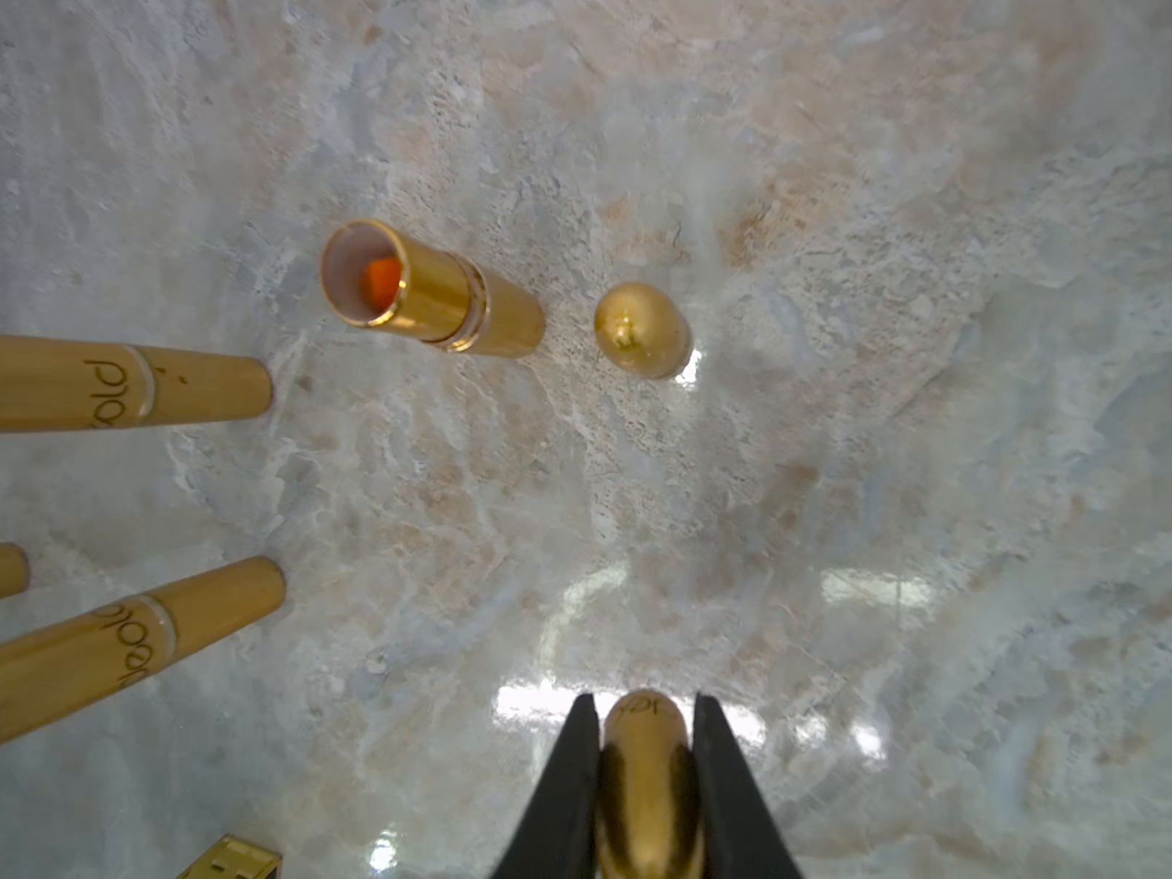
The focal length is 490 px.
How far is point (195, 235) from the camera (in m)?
0.153
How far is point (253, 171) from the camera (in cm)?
14.8
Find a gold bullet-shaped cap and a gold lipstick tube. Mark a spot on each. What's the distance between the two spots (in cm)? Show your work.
Gold bullet-shaped cap: pixel (642, 327), depth ≈ 9.6 cm
Gold lipstick tube: pixel (71, 664), depth ≈ 10.5 cm
Difference in the image plane ≈ 13.9 cm
Depth difference = 10.5 − 9.6 = 0.9 cm
Total distance = √(difference in the image plane² + depth difference²) = √(13.9² + 0.9²) = 13.9 cm
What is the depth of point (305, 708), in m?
0.159
